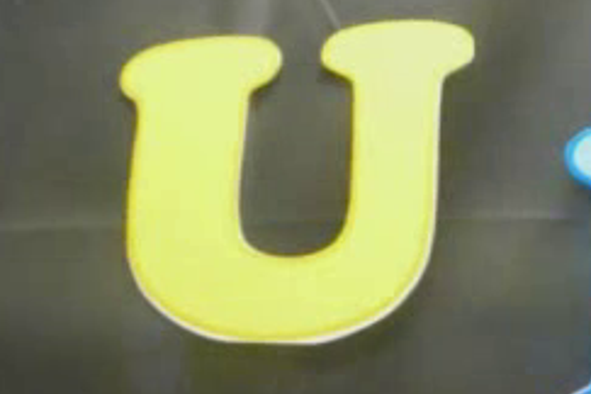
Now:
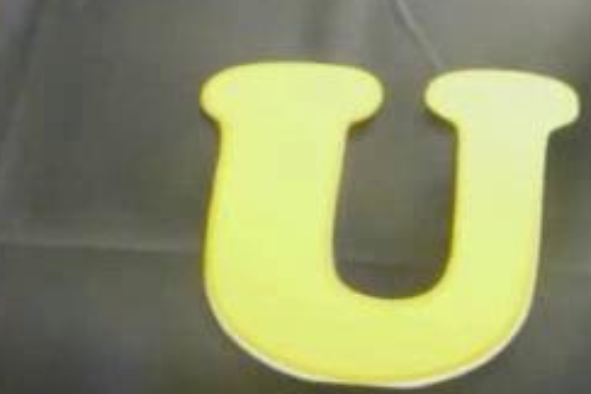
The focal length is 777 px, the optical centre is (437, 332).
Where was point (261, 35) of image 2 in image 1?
[178, 16]
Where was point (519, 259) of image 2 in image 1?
[418, 205]
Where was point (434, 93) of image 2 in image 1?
[329, 50]
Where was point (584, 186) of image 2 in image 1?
[499, 130]
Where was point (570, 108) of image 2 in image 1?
[465, 50]
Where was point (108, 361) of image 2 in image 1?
[53, 336]
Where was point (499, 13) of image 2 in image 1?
out of view
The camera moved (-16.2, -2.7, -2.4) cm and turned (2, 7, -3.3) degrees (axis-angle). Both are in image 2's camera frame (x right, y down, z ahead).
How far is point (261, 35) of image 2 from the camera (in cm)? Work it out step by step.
Match in image 1: (178, 16)
Lens distortion: too large to triangulate
Depth by eye ≈ 73.4 cm
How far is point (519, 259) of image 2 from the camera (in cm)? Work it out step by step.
Match in image 1: (418, 205)
Lens distortion: too large to triangulate
Depth by eye ≈ 70.7 cm
